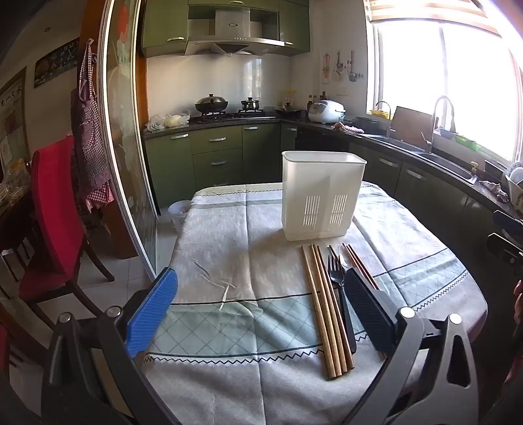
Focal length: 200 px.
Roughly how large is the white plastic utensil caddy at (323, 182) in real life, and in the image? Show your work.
Actual span ≈ 16.6 cm
Edges: (323, 237), (324, 151)
Span in the image = √((324 − 323)² + (237 − 151)²) = 86 px
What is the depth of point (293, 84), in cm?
213.7
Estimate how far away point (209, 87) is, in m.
1.864
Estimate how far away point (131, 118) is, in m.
1.111
